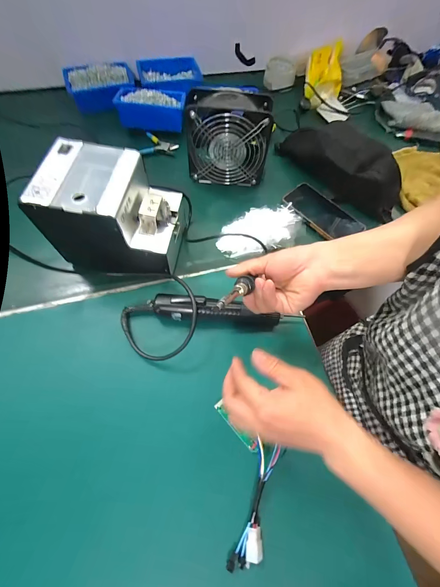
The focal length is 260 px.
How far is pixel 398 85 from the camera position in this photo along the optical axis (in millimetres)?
751

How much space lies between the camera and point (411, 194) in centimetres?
56.3

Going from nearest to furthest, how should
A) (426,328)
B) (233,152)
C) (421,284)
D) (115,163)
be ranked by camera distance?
(426,328)
(421,284)
(115,163)
(233,152)

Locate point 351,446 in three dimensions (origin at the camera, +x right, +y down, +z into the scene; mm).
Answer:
(110, 129, 209)

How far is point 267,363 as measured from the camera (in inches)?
10.13

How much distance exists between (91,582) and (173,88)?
35.76 inches

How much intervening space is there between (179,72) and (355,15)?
31.69 inches

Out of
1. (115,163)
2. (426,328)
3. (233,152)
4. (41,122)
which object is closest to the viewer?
(426,328)

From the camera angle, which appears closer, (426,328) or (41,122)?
(426,328)

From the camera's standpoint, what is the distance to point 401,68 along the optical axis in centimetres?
76.5

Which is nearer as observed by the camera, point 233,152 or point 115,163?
point 115,163

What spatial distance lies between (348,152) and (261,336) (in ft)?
1.268

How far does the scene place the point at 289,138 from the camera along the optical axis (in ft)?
1.962

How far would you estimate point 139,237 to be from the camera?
0.393 meters

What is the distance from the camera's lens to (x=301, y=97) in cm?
70.2

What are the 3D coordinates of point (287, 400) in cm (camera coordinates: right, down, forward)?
(6.1, 9.6, 22.5)

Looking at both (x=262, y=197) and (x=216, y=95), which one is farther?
(x=262, y=197)

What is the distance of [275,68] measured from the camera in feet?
2.382

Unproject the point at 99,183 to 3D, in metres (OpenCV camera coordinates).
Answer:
(-0.164, -0.148, 0.361)

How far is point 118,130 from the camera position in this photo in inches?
25.82

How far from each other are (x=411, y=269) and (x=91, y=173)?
41.0cm

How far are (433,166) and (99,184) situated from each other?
0.709 metres

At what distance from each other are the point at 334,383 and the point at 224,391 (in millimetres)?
404
